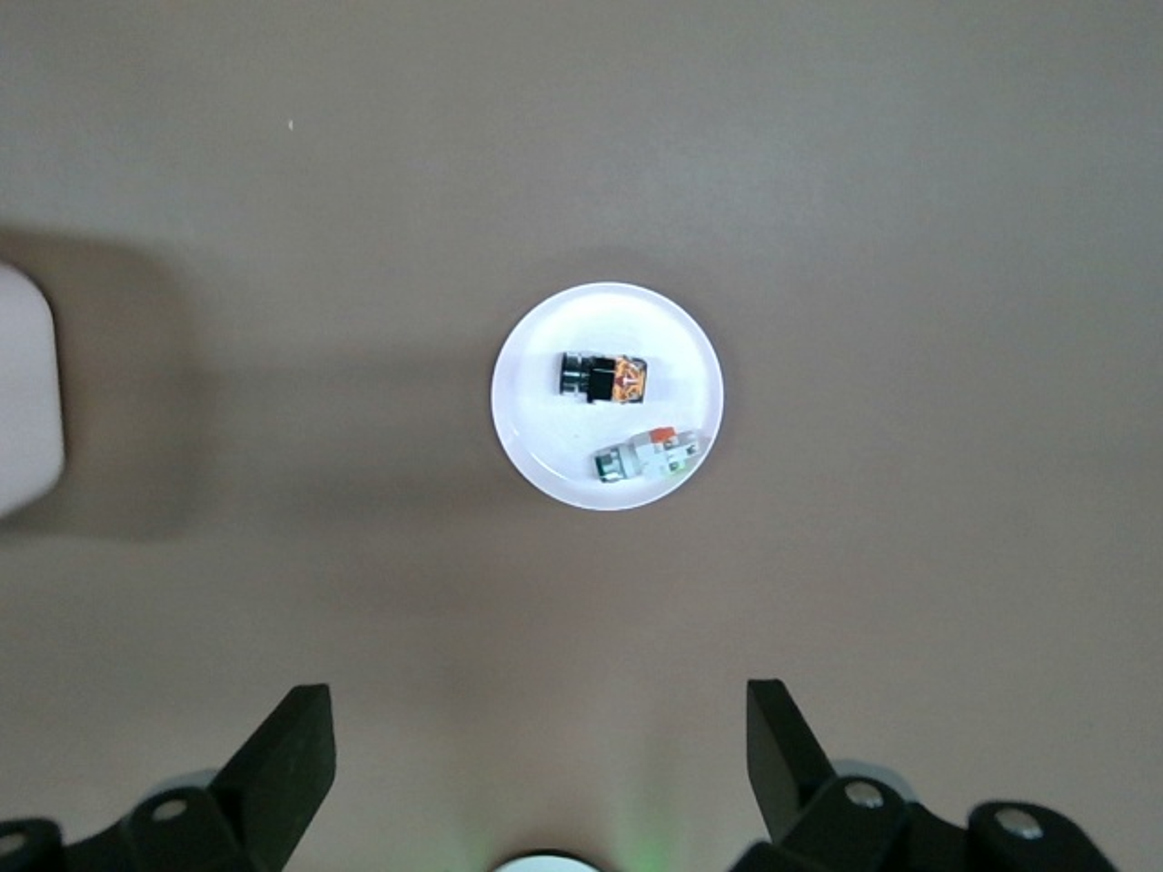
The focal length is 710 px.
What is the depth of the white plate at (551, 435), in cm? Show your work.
Actual size ≈ 18.4 cm
Edge pixels: (493, 396), (722, 396)
Apparent size = 722 − 493 = 229 px
Distance from the camera = focal length × actual size / apparent size = 710 × 18.4 / 229 = 57.0 cm
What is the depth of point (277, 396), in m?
0.585
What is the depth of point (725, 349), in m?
0.567
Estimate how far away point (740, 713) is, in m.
0.648
